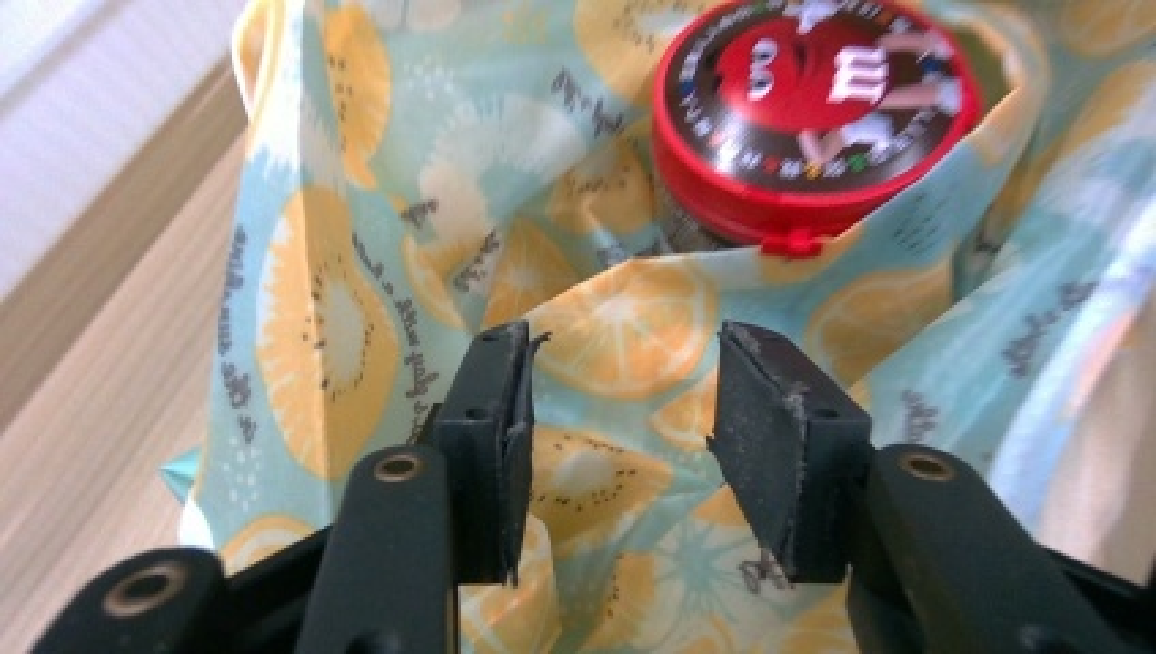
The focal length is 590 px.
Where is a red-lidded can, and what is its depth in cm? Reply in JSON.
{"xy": [816, 96], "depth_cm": 12.0}
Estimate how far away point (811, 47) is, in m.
0.126
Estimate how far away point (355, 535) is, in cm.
5.8
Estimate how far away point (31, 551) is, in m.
0.187
